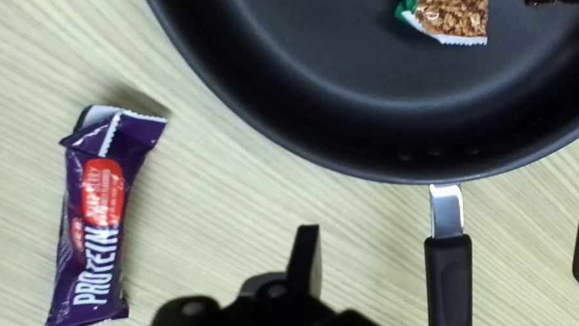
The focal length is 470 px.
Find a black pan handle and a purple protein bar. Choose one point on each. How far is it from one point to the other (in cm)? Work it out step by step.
Black pan handle: at (449, 291), depth ≈ 25.6 cm
Purple protein bar: at (99, 225), depth ≈ 25.4 cm
Gap in the image plane ≈ 19.2 cm
Depth gap = 25.6 − 25.4 = 0.2 cm
Distance = √(gap in the image plane² + depth gap²) = √(19.2² + 0.2²) = 19.2 cm
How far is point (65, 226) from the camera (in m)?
0.265
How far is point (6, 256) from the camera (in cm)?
28.7
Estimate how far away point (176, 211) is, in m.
0.295
